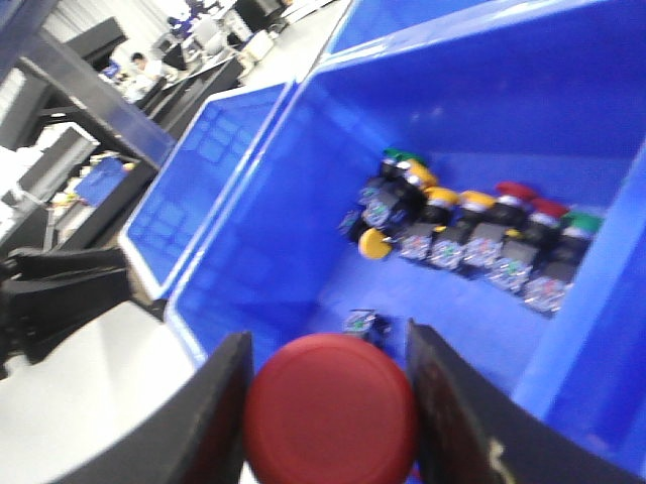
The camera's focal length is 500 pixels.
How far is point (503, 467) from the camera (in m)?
0.063
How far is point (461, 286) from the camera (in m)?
0.459
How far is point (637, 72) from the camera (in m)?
0.301
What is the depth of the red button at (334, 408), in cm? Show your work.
Real span ≈ 3.5 cm
Opposite edges: (245, 408), (415, 408)
Apparent span = 415 - 245 = 170 px
Depth = focal length · real span / apparent span = 500 · 3.5 / 170 = 10.3 cm
